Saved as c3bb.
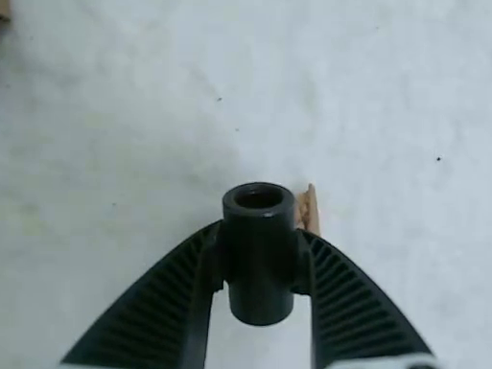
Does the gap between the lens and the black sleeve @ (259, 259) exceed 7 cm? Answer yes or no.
Yes
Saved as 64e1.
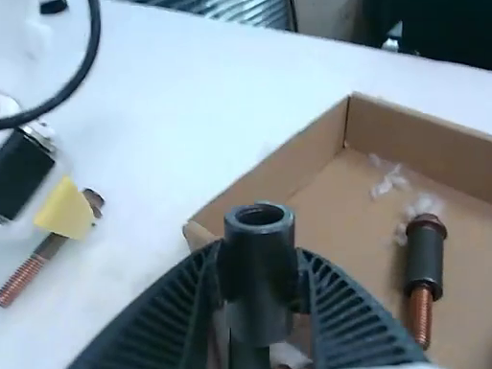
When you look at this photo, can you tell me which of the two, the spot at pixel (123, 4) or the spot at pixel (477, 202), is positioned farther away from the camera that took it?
The spot at pixel (123, 4) lies farther out.
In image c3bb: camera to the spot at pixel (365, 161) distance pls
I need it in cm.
It's about 13.9 cm away.
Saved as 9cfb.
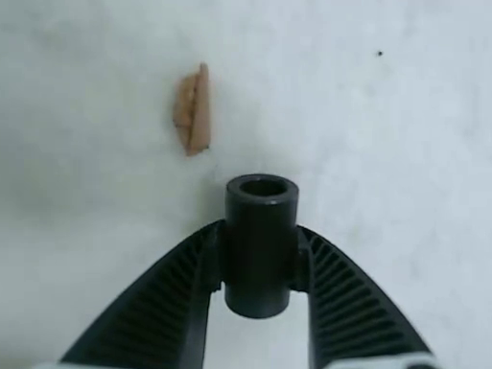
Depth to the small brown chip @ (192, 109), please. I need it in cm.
Roughly 10.9 cm.
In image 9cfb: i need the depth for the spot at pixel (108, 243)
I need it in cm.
12.9 cm or so.
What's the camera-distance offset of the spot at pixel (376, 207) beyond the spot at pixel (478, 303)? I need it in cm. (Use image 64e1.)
It's 5.2 cm deeper.
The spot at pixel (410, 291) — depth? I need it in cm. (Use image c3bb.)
Roughly 14.4 cm.
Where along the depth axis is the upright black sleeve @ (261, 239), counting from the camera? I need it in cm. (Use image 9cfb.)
The upright black sleeve @ (261, 239) sits about 10.9 cm away.
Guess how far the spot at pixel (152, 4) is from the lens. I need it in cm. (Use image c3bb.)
I'd say 13.7 cm.
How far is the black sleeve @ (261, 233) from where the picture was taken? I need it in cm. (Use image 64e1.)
10.8 cm or so.
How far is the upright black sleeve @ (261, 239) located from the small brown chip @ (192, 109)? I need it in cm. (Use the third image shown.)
I get 3.7 cm.
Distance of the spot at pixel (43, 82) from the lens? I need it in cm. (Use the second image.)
Around 43.0 cm.
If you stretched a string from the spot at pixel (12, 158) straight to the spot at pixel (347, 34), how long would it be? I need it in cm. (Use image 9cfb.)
approx 9.4 cm
